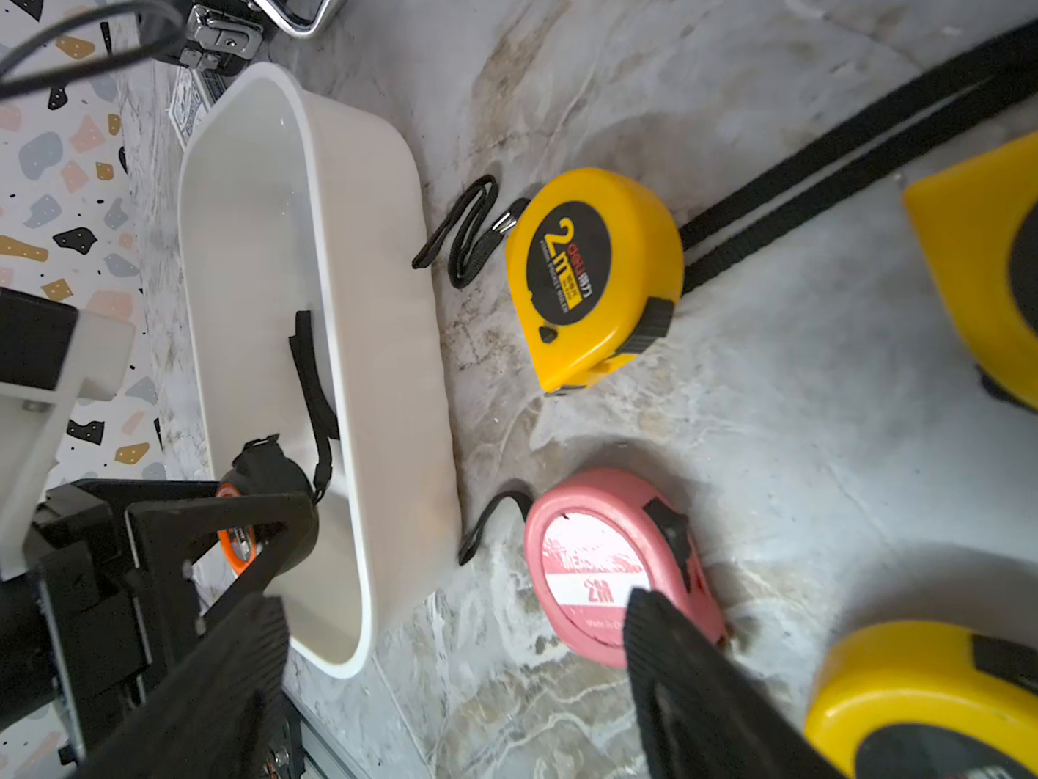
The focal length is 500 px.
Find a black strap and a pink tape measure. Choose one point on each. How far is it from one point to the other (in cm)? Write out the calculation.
Black strap: pixel (464, 551), depth ≈ 23.2 cm
Pink tape measure: pixel (610, 542), depth ≈ 15.9 cm
Gap across the image ≈ 5.6 cm
Depth gap = 23.2 - 15.9 = 7.3 cm
Total distance = √(gap across the image² + depth gap²) = √(5.6² + 7.3²) = 9.2 cm
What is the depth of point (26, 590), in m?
0.17
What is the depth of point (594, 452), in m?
0.18
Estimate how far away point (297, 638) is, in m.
0.24
